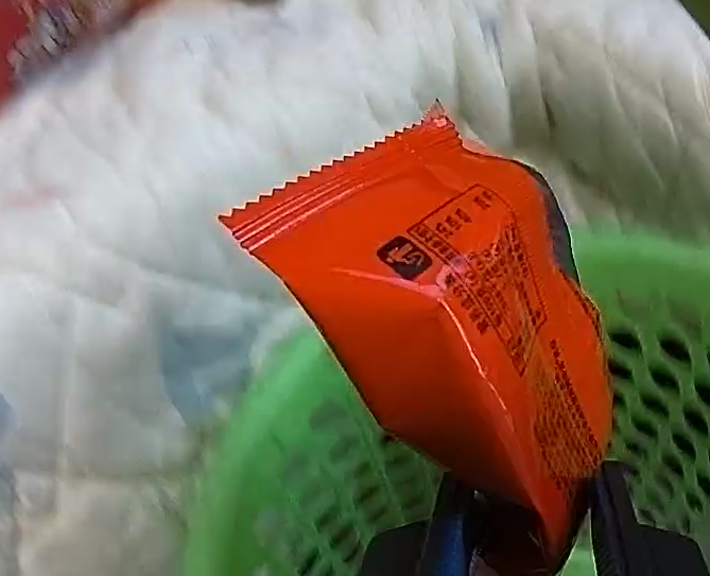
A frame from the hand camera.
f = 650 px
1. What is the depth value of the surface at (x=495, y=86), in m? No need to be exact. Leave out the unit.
0.26
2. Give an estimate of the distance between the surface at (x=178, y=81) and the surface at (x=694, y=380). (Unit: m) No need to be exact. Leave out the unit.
0.25
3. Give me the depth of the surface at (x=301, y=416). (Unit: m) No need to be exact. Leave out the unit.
0.22
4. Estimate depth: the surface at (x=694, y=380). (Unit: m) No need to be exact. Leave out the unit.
0.26
